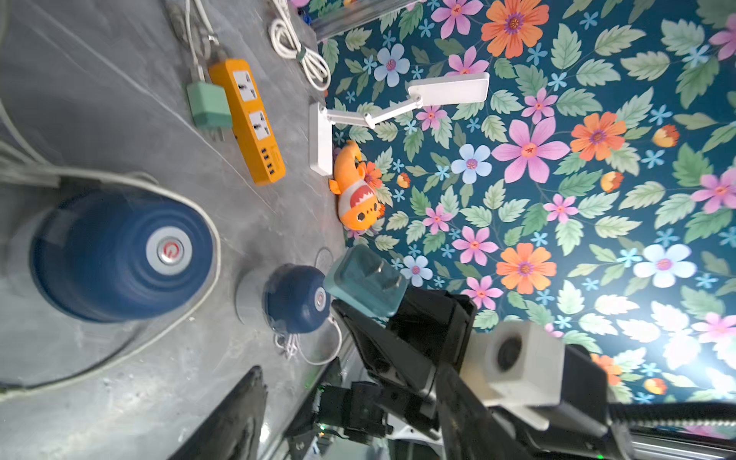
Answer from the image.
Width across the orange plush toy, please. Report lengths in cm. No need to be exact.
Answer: 9 centimetres.
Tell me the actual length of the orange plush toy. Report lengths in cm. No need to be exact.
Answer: 20 centimetres.
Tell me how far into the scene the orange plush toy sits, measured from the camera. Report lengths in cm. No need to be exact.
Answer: 64 centimetres.
